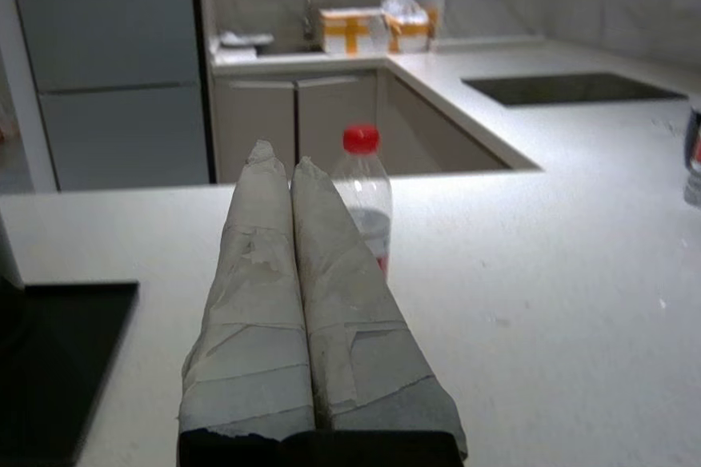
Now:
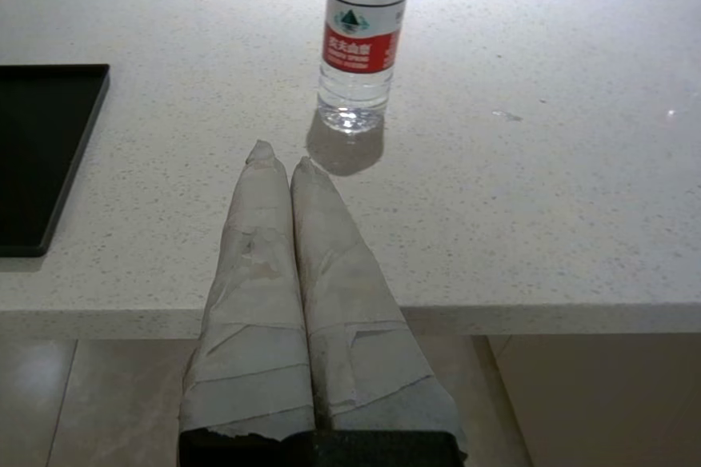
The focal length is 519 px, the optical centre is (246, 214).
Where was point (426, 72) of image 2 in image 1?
[419, 281]
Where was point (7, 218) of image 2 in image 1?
[42, 430]
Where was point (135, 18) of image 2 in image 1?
[162, 238]
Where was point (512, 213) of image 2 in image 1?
[511, 417]
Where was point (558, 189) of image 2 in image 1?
[552, 393]
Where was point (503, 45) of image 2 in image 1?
[486, 254]
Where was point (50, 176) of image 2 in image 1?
[83, 388]
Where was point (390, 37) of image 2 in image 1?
[380, 260]
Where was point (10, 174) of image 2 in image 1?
[47, 386]
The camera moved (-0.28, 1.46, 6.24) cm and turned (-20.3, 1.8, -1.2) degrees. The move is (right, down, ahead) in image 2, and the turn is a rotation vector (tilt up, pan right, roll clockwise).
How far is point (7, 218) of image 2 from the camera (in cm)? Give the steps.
Match in image 1: (42, 430)
Lens distortion: small
With the camera's turn undone = (42, 430) rotated by (20.3, -1.8, 1.2) degrees = (37, 232)
Parallax in x = 37 - 7 = 30 px
Pixels from centre = 37 - 246 = -209 px
Depth = (focal length * move right - pixels from centre * move ahead) / parallax = (519 * (-0.28) - (-209) * 6.24) / 30 = (-145.32 - (-1304.16)) / 30 = 1158.84 / 30 = 38.6 cm
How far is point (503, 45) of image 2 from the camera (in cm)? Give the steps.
Match in image 1: (486, 254)
Lens distortion: small
With the camera's turn undone = (486, 254) rotated by (20.3, -1.8, 1.2) degrees = (475, 72)
Parallax in x = 475 - 503 = -28 px
Pixels from centre = 475 - 246 = 229 px
Depth = (focal length * move right - pixels from centre * move ahead) / parallax = (519 * (-0.28) - 229 * 6.24) / (-28) = (-145.32 - 1428.96) / (-28) = -1574.28 / (-28) = 56.2 cm
